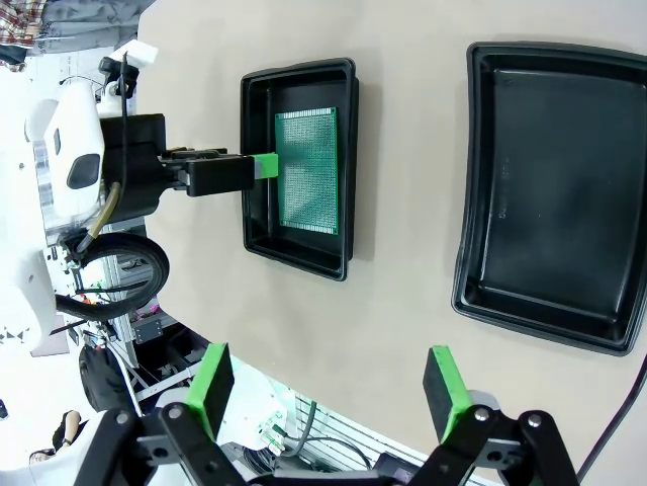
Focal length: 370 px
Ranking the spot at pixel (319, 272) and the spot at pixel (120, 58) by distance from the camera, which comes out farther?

the spot at pixel (319, 272)

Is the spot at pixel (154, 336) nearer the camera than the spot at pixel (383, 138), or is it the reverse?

the spot at pixel (383, 138)

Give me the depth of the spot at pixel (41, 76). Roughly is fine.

82 in

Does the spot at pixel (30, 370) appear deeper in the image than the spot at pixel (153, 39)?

yes

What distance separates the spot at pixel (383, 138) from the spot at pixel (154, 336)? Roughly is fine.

68 in

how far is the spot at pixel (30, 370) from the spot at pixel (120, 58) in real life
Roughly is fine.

117 in

